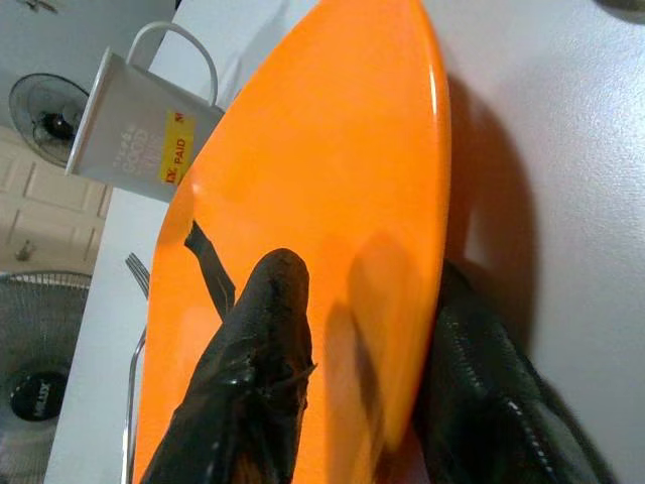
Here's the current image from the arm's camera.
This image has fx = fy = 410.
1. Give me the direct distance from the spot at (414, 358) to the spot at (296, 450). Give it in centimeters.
~2.6 centimeters.
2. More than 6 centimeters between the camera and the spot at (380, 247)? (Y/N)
Y.
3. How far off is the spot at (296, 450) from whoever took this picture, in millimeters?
~70 millimeters.
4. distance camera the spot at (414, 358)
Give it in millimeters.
~70 millimeters.
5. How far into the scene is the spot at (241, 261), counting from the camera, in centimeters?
~18.5 centimeters.
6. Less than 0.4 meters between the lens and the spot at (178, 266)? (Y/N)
Y.
